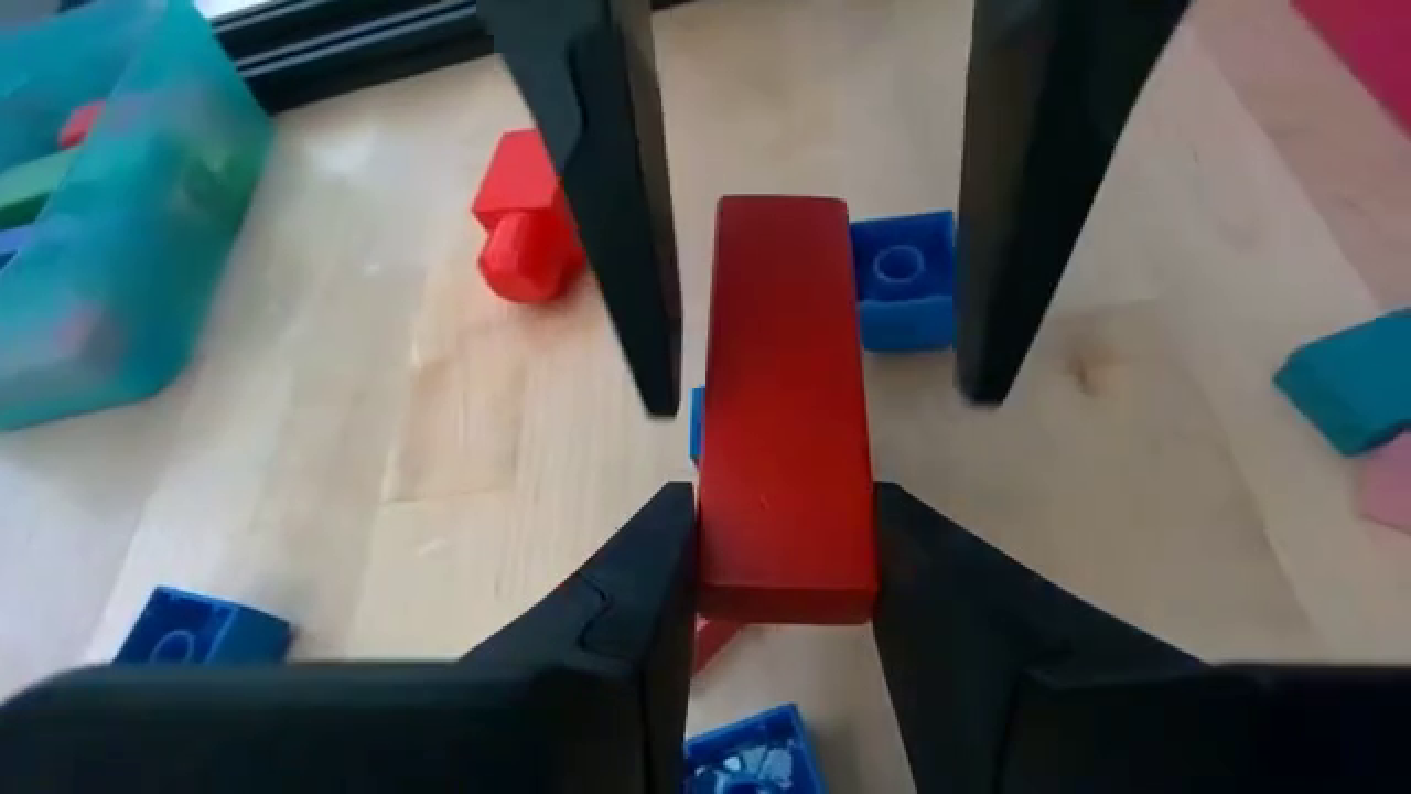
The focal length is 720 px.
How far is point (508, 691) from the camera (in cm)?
3.5
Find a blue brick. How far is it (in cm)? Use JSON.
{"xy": [192, 629], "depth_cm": 19.1}
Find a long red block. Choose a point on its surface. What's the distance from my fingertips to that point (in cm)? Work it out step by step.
Where the fingertips would meet: pixel (777, 529), depth ≈ 11.0 cm
Long red block: pixel (785, 466), depth ≈ 10.0 cm
Ahead = object depth - fingertip depth = 10.0 - 11.0 = -1.0 cm
Right of the fingertips ≈ 0.0 cm
Down from the fingertips ≈ -1.0 cm
Distance = √(ahead² + right² + down²) = √((-1.0)² + 0.0² + (-1.0)²) = 1.4 cm
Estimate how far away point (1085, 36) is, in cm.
8.1
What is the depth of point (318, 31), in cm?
36.7
